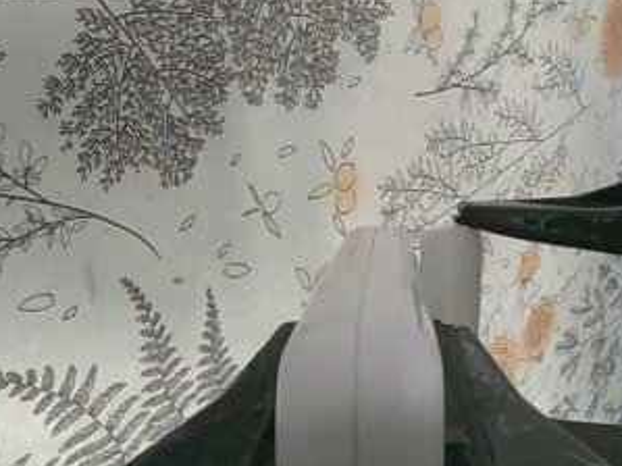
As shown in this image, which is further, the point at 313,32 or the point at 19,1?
the point at 313,32

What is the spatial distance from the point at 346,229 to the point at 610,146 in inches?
7.71

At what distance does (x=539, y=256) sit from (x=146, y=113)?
22.3 cm

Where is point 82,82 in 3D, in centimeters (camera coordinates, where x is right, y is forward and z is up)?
(-4.9, 19.8, 3.2)

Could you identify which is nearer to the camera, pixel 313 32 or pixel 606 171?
pixel 313 32

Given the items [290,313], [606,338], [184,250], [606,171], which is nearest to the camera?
[184,250]

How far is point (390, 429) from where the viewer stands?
0.283 feet

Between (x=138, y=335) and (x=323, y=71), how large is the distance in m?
0.089

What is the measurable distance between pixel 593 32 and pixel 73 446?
27.6 cm

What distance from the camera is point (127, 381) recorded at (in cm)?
22.6

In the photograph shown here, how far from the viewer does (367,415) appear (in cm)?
8.7

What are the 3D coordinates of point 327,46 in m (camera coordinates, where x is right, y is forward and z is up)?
(0.005, 0.253, 0.052)

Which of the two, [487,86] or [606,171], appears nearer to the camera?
[487,86]

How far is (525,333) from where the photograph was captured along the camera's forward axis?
0.388 meters

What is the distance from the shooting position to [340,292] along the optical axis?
110 millimetres

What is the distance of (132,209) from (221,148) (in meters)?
0.030

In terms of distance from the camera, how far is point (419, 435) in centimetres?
8.6

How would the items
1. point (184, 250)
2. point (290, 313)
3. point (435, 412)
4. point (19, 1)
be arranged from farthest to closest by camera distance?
point (290, 313)
point (184, 250)
point (19, 1)
point (435, 412)

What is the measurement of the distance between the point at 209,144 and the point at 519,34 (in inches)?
6.07

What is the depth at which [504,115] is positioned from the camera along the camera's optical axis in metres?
0.336

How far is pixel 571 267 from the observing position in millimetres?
408

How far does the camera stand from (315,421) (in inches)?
3.41

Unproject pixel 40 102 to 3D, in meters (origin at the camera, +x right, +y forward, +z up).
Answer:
(-0.056, 0.192, 0.027)
